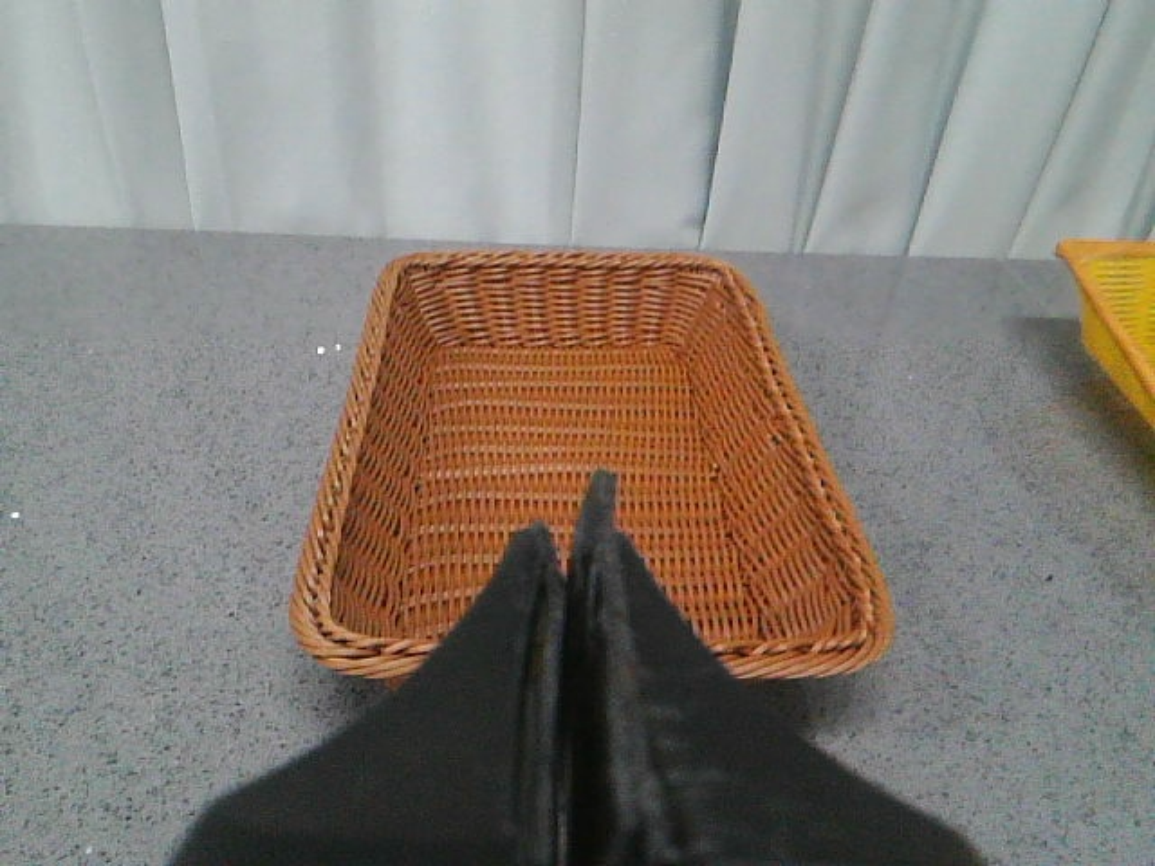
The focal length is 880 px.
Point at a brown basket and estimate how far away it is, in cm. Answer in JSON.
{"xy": [518, 370], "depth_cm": 58.3}
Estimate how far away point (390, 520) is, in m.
0.445
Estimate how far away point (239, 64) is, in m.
0.669
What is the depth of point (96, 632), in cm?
41.3
